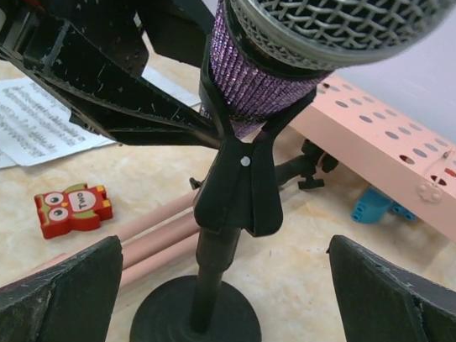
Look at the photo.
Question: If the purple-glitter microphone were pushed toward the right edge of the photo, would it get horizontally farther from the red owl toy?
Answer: yes

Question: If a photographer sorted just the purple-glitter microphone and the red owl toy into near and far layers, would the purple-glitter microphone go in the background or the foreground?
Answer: the foreground

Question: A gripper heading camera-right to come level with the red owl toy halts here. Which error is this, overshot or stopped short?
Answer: overshot

